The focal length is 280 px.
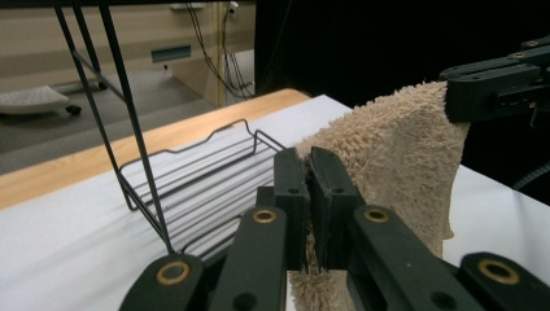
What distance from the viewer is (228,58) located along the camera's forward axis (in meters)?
1.721

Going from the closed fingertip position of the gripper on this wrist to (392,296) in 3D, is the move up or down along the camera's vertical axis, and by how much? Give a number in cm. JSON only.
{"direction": "down", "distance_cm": 1.7}

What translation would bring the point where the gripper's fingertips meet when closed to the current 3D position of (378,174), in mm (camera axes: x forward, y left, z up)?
(20, -39, -1)

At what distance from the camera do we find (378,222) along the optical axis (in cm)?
6.8

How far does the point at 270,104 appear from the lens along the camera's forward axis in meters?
0.633

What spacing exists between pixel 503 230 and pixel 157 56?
4.926 feet

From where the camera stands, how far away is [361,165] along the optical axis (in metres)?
0.125

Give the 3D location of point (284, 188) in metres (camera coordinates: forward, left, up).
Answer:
(0.082, -0.003, -0.010)

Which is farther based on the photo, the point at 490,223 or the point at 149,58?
the point at 149,58

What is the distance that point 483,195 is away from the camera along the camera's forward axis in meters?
0.428

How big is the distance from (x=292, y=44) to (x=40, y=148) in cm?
132.3

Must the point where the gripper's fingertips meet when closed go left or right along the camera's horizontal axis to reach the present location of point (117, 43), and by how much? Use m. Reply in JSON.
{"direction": "left", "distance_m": 0.095}

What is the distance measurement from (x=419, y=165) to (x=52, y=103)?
72.21 inches

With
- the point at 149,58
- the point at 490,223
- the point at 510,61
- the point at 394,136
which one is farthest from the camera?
the point at 149,58

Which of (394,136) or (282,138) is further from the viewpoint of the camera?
(282,138)

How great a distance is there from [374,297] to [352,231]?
15 millimetres

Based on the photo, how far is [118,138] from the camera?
145.1cm

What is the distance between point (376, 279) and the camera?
0.057 meters

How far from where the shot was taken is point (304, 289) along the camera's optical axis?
102 millimetres

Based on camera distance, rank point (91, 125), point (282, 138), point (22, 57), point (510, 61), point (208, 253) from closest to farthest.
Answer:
point (510, 61) → point (208, 253) → point (282, 138) → point (22, 57) → point (91, 125)

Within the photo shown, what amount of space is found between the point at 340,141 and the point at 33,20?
138.8 cm

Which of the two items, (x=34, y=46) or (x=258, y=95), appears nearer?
(x=34, y=46)

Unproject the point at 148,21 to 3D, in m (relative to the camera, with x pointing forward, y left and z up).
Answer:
(1.300, 0.590, 0.626)

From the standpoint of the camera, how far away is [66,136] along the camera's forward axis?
141.1cm

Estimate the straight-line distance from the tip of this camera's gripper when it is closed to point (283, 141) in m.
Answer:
0.380

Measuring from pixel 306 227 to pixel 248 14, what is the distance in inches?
69.00

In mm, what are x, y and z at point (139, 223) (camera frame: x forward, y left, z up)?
(324, 157, -78)
